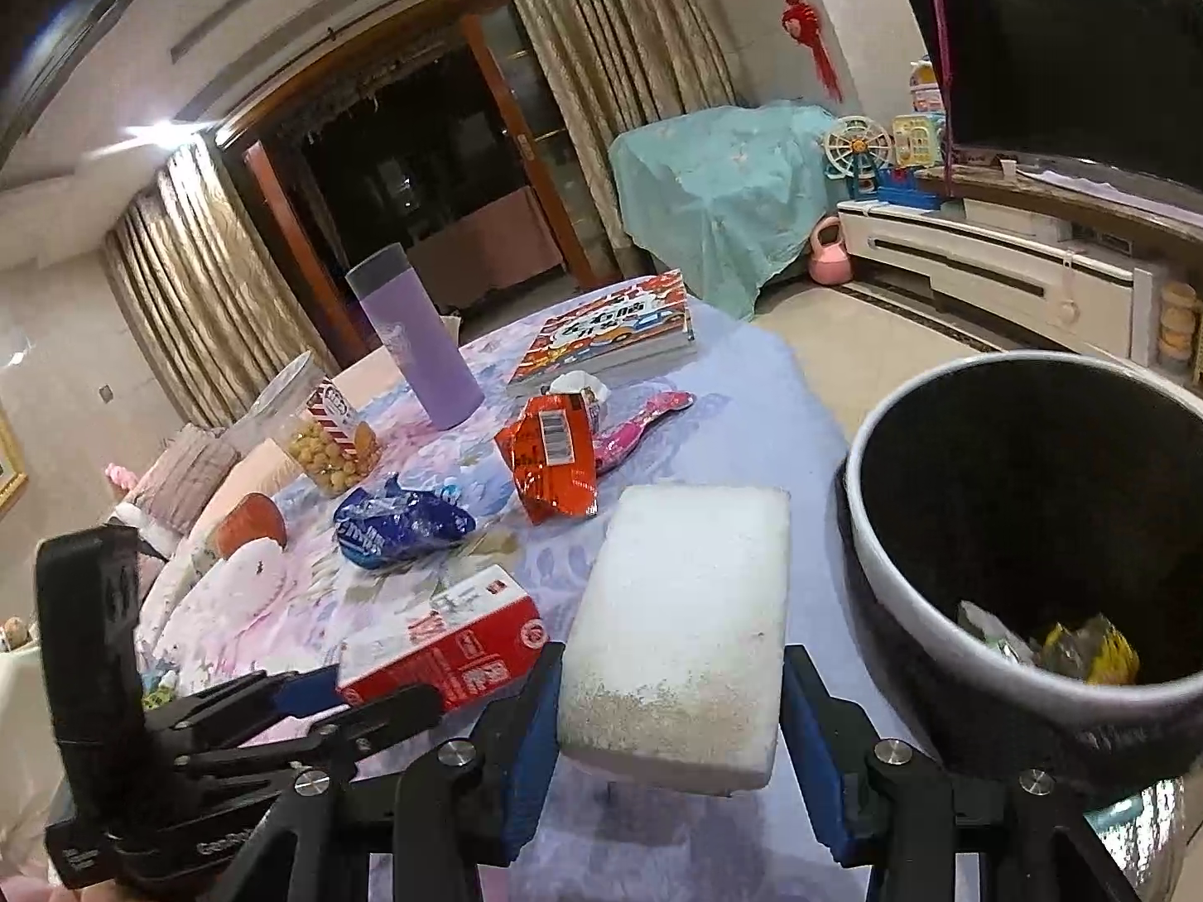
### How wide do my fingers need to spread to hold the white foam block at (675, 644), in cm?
Approximately 4.9 centimeters.

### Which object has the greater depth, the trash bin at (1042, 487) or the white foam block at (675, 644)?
The trash bin is further.

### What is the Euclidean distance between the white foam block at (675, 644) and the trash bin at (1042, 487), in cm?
I'd say 26.2 centimeters.

